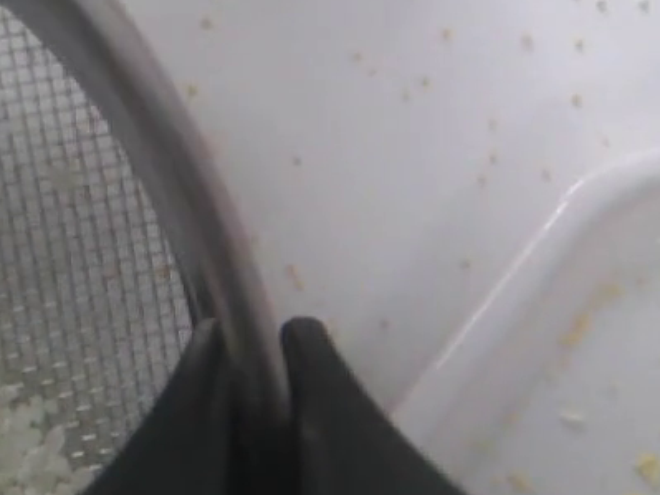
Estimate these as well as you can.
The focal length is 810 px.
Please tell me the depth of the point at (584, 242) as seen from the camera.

155 millimeters, roughly.

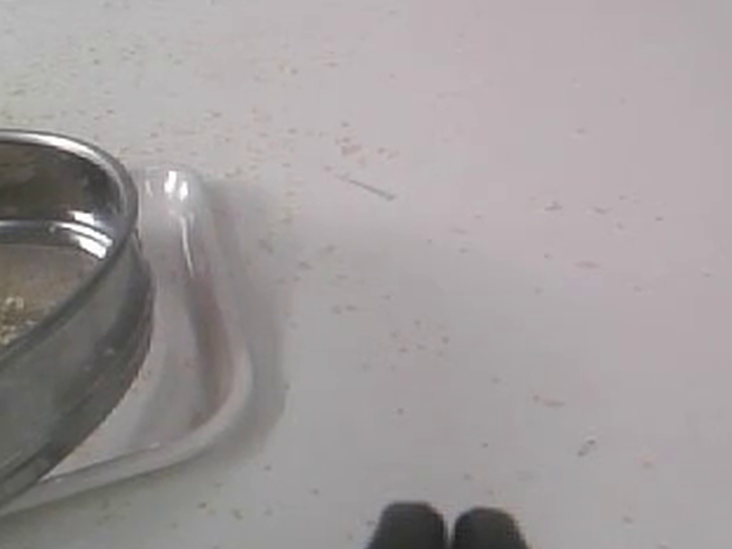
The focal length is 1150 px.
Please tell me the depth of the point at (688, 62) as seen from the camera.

536 millimeters, roughly.

